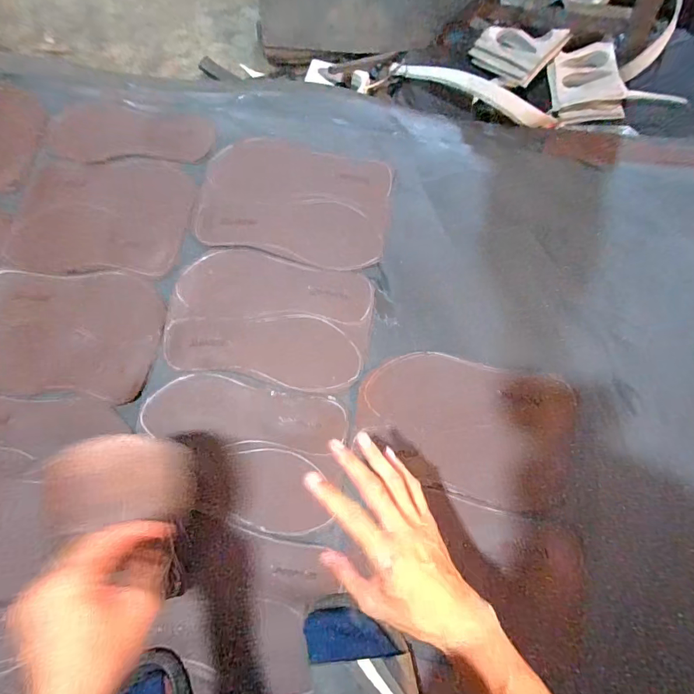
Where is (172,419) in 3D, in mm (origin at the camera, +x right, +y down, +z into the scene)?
(-220, 91, 528)

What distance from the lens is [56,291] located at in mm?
577

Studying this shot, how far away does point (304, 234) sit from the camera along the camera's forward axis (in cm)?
57.3

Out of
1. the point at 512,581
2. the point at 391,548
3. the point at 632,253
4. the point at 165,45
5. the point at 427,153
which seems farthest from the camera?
the point at 165,45

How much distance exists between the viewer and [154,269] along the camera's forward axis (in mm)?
567

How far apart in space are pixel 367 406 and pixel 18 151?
67.2cm

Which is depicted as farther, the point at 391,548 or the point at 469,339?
the point at 469,339

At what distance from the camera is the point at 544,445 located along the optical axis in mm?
512

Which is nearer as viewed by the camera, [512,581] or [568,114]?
[512,581]

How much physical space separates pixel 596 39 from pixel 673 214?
0.37m

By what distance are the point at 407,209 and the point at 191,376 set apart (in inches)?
14.53

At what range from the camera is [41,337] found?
0.57 metres

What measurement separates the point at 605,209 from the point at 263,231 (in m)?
0.46

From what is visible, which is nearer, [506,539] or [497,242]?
[506,539]

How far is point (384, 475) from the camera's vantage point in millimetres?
376

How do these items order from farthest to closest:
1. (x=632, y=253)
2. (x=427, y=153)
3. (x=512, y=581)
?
(x=427, y=153), (x=632, y=253), (x=512, y=581)

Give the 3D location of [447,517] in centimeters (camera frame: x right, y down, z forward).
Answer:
(12.0, 20.3, 49.8)

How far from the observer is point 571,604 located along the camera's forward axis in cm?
45.3

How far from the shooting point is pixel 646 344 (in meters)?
0.52

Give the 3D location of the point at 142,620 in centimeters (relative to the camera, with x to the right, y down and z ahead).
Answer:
(-15.6, 20.8, 31.8)

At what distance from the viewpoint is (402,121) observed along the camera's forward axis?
2.034ft

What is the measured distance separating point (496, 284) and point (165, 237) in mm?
453

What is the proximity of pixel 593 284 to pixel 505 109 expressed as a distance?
0.30m
